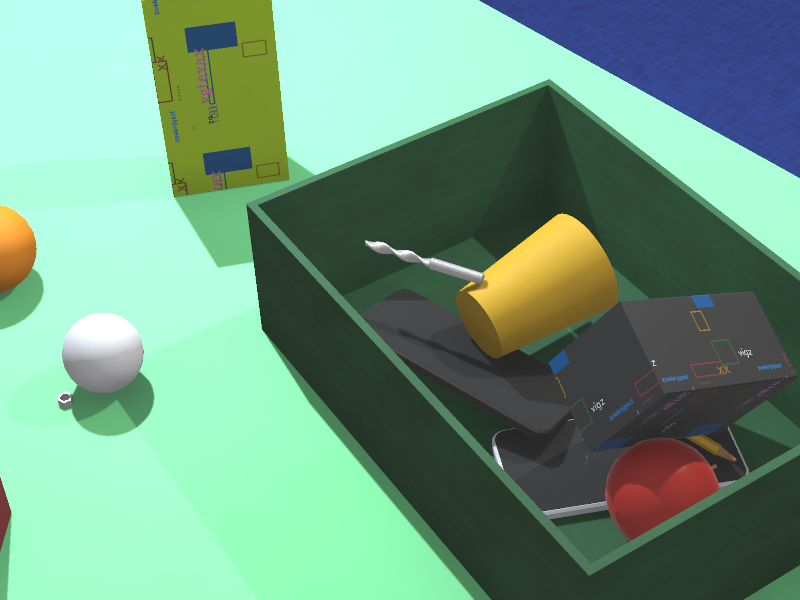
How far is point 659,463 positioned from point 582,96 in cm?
49.5

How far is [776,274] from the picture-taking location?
98.6cm

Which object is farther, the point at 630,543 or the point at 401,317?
the point at 401,317

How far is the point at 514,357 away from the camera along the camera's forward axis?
1.064 metres

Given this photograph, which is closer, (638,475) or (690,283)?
(638,475)

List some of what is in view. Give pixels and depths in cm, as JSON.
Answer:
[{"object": "ball", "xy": [102, 353], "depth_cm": 104.1}]

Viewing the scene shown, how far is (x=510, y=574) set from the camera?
89.6 centimetres

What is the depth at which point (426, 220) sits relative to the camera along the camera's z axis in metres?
1.147

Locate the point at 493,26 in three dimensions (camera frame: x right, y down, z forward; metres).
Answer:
(0.087, -0.255, 1.415)

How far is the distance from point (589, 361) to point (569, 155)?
26.4 cm

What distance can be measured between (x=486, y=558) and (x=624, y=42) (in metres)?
2.117

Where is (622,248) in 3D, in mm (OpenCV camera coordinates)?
(167, -39, 1136)

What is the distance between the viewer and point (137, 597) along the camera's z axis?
0.948m

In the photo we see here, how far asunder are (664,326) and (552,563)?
16.9 cm

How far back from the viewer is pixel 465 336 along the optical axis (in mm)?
1070

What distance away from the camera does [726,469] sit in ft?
3.269

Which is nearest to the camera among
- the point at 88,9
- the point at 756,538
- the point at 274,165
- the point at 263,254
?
the point at 756,538

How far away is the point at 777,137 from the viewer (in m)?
2.665
